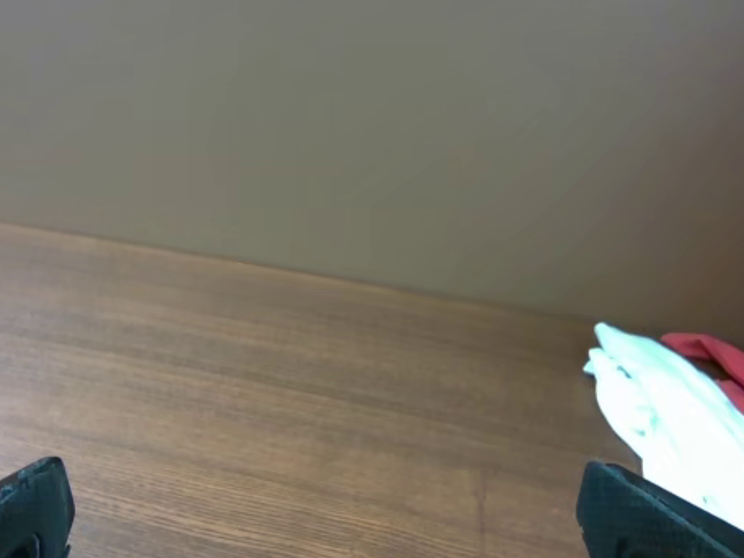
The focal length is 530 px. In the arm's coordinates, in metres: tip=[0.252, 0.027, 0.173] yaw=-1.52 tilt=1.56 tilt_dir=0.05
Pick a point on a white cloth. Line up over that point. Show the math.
White cloth: at (718, 462)
Going straight down, the gripper lands: below the picture
Gap right in the picture: about 0.284 m
Gap up in the picture: about 0.211 m
Picture right, in the arm's axes = (cos(yaw), sin(yaw)) = (cos(-1.52), sin(-1.52)) = (0.051, -0.999)
Picture up, in the arm's axes = (-sin(yaw), cos(yaw)) = (0.999, 0.051)
Move = gap right * picture right + gap up * picture up = 0.284 * (0.051, -0.999) + 0.211 * (0.999, 0.051) = (0.225, -0.273) m
Target = tip + move = (0.252, 0.027) + (0.225, -0.273) = (0.477, -0.246) m
Distance to move = sqrt(0.225^2 + (-0.273)^2) = 0.354 m
Lined up already (within 0.02 m)? 0.354 >= 0.02, so no
